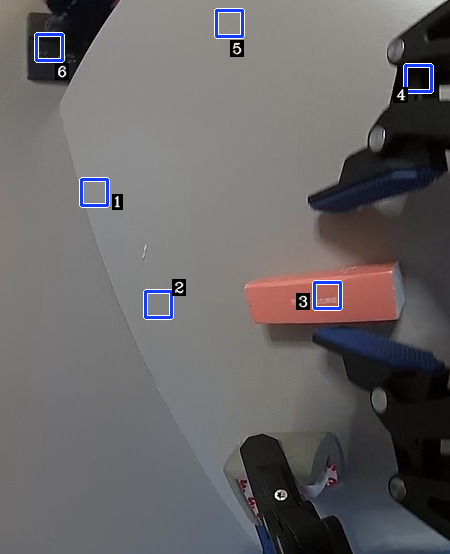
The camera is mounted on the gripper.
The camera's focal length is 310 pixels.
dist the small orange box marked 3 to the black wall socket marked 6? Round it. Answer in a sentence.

It's about 44 cm.

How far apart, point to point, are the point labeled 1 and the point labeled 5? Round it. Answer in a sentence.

It's about 17 cm.

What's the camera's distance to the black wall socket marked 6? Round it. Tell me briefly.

Around 27 cm.

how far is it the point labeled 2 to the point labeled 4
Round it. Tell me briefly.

Around 20 cm.

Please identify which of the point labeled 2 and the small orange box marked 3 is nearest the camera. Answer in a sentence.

The small orange box marked 3 is in front.

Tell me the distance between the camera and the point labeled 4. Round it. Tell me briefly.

Close to 6 cm.

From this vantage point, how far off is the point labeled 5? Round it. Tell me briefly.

Roughly 13 cm.

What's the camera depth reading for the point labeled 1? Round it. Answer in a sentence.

That's 24 cm.

